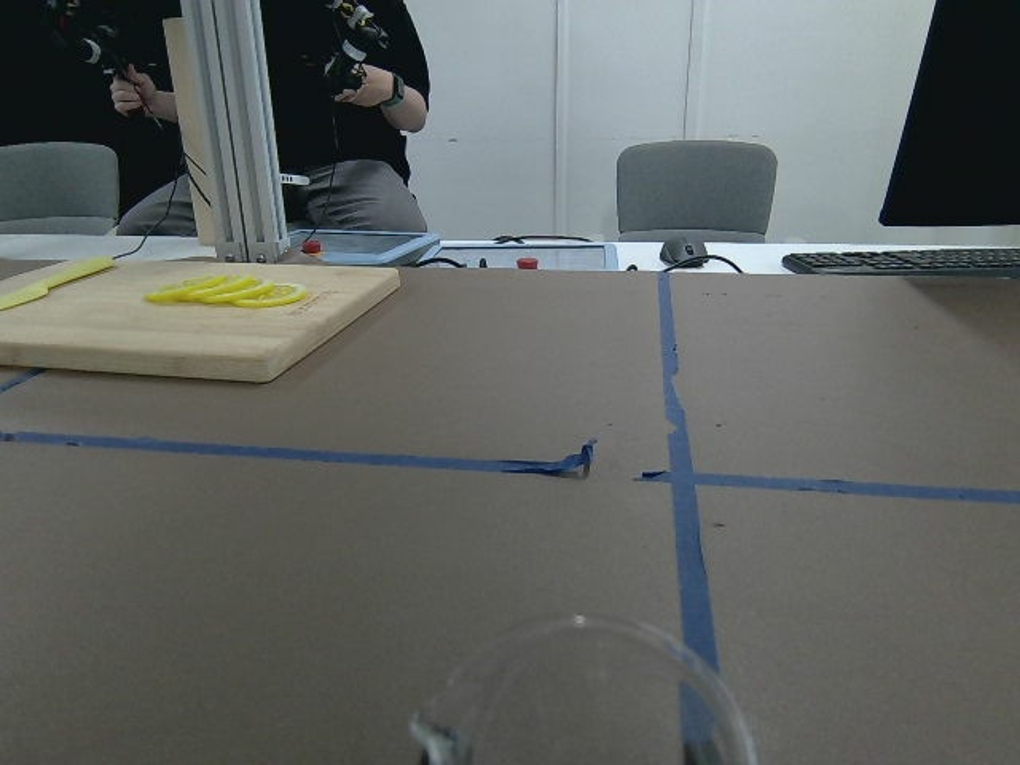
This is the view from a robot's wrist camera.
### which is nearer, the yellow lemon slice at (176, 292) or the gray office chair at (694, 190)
the yellow lemon slice

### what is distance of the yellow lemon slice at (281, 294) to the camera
555 mm

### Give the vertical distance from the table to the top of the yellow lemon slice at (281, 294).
21 mm

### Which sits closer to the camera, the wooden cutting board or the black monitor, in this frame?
the wooden cutting board

